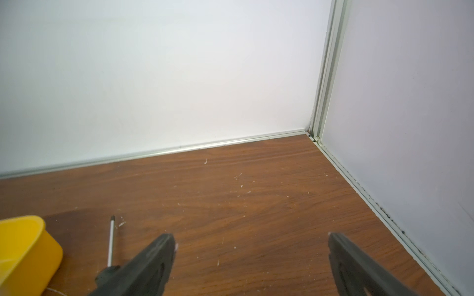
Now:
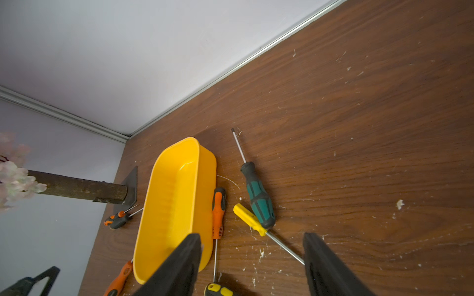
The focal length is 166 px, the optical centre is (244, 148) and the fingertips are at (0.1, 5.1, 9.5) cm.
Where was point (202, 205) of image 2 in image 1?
out of view
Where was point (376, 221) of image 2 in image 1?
out of view
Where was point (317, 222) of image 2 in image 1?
out of view
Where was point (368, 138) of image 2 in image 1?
[247, 249]
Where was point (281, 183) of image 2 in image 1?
out of view
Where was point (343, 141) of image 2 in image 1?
[227, 250]
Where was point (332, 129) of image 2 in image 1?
[221, 235]
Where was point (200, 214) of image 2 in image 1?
out of view
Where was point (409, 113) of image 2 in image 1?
[275, 230]
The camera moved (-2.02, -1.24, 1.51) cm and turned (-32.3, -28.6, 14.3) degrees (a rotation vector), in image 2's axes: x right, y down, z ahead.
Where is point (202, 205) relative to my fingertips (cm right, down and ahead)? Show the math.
Same point in image 1: out of view, so can't triangulate
Estimated depth ≈ 30.0 cm
Right of the camera ≈ -7.6 cm
Down from the camera ≈ 9.6 cm
Offset = (right, down, depth) − fingertips = (-7.6, 9.6, 30.0) − (0.1, 5.1, 9.5) = (-7.7, 4.5, 20.5) cm
Would the fingertips close on that exact spot? no
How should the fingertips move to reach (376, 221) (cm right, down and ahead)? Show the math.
Same point in image 1: out of view, so can't triangulate
Estimated depth ≈ 19.4 cm
Right of the camera ≈ 15.4 cm
Down from the camera ≈ 8.0 cm
Offset = (right, down, depth) − fingertips = (15.4, 8.0, 19.4) − (0.1, 5.1, 9.5) = (15.3, 2.9, 9.9) cm
Would the fingertips close on that exact spot? no
